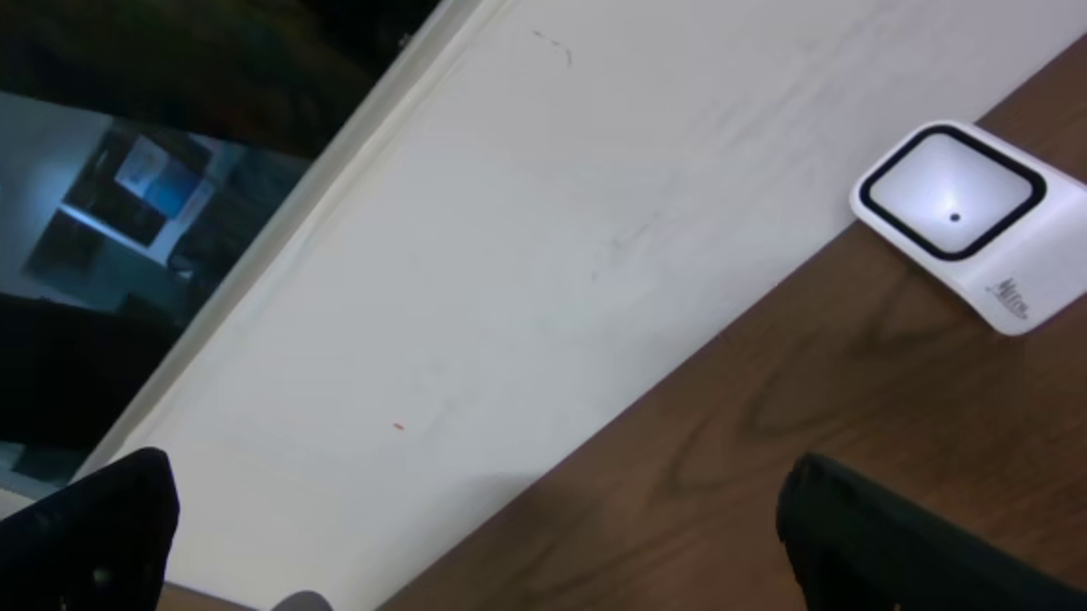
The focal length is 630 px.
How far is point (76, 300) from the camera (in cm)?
54.3
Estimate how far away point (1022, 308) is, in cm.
37.1
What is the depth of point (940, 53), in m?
0.454
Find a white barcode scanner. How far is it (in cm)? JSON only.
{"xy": [968, 203], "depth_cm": 39.1}
